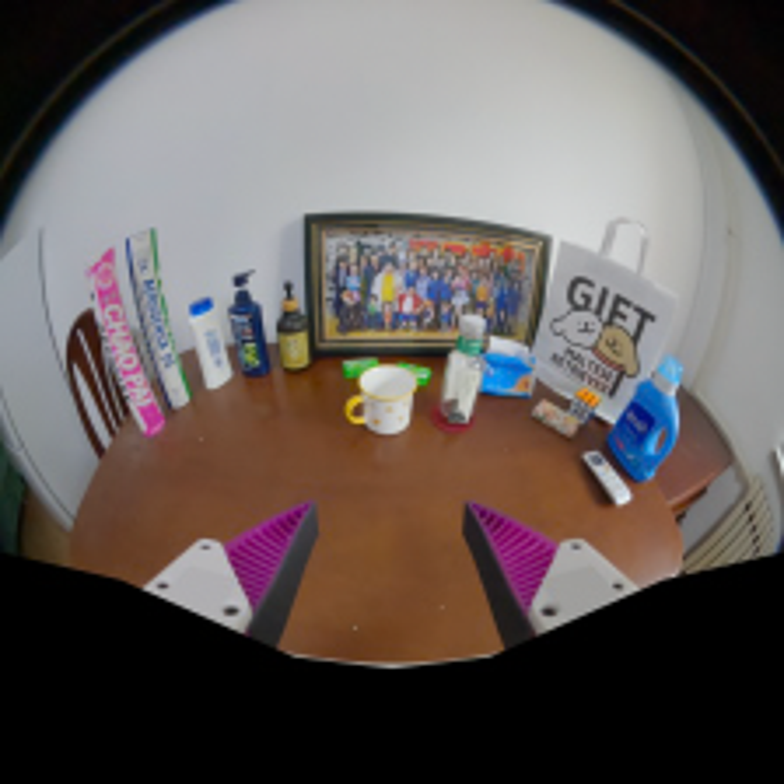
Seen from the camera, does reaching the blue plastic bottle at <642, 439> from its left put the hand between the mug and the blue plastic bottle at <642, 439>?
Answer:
yes
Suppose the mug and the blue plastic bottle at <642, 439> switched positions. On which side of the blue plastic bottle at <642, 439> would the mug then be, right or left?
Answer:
right
